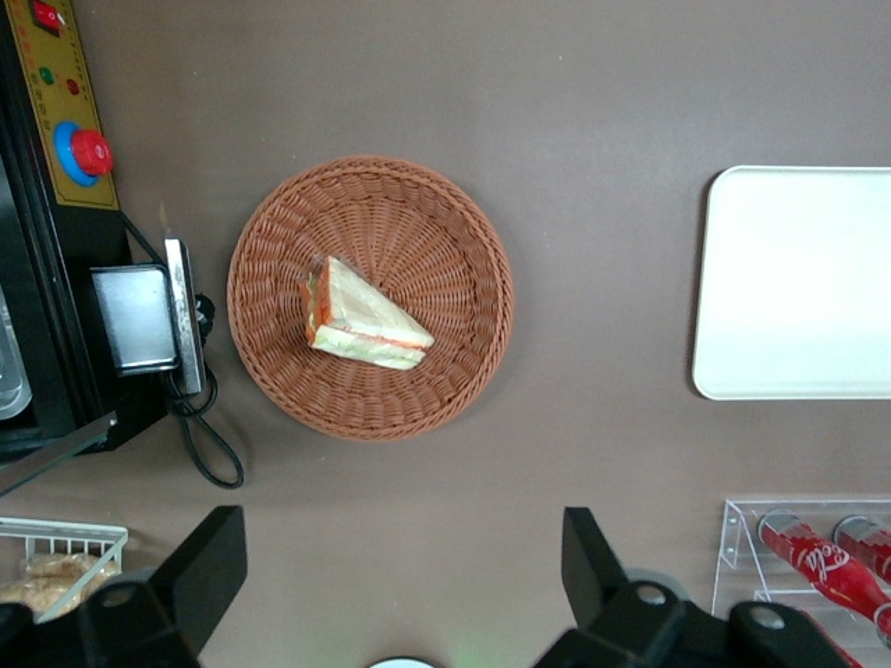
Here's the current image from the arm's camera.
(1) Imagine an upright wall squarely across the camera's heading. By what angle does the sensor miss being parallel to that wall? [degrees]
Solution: ~80 degrees
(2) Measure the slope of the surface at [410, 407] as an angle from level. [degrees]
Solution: ~53 degrees
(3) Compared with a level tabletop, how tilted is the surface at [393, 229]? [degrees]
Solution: ~3 degrees
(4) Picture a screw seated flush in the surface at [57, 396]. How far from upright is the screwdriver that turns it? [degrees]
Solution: ~6 degrees
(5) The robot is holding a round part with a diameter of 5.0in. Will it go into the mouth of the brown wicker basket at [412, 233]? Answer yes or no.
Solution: Yes
